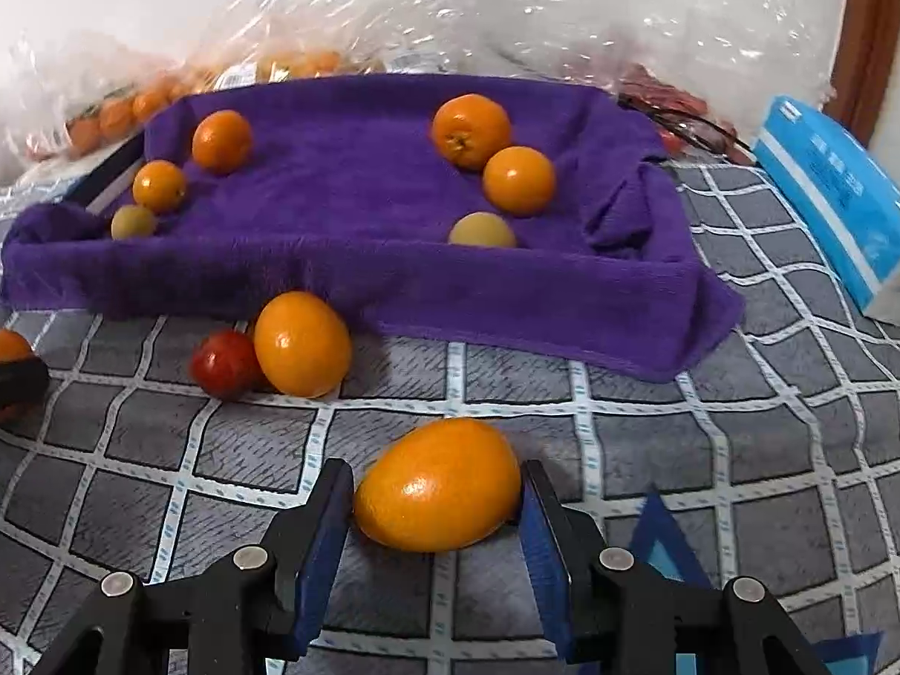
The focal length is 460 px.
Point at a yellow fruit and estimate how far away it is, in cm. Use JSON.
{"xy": [443, 488], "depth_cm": 10.0}
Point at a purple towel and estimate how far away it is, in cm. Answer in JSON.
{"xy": [344, 203], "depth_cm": 21.9}
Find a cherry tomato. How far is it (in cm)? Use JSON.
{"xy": [224, 364], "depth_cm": 14.1}
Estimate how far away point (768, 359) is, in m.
0.150
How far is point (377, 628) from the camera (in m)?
0.102
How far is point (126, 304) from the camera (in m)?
0.171
